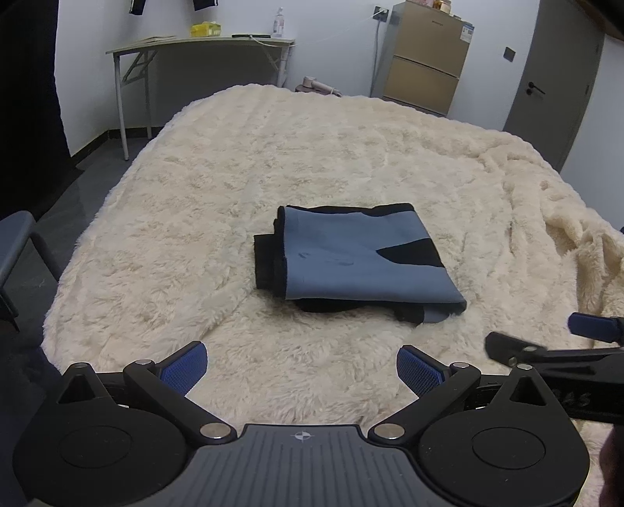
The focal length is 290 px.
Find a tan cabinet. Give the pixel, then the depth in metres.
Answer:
(429,59), 1.030 metres

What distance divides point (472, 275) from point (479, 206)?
0.251 meters

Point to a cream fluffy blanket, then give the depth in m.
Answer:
(273, 156), 0.528 m

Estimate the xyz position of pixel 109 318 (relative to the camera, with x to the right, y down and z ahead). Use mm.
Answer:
(-200, 40, 257)

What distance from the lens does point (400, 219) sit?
41.0cm

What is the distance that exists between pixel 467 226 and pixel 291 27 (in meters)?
1.591

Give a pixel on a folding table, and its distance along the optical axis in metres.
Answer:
(199, 39), 0.993 metres

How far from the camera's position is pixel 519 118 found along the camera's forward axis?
143.2 centimetres

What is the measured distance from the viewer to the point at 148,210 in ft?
1.235

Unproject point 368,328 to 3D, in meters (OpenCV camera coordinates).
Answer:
(0.073, 0.052, 0.311)

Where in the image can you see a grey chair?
(20, 250)

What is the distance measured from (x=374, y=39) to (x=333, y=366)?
1.841 m

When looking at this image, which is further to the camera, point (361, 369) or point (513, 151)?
point (513, 151)

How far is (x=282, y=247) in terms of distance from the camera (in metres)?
0.354

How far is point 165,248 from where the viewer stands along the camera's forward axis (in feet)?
1.112

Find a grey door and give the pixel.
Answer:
(554, 78)

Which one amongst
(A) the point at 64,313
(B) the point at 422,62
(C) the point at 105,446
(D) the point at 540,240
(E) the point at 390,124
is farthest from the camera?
(B) the point at 422,62

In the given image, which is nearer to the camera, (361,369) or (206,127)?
(361,369)

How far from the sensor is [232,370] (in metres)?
0.262

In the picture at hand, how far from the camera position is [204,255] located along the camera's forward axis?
0.349m

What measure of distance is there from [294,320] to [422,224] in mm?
254

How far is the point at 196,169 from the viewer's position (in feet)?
1.533
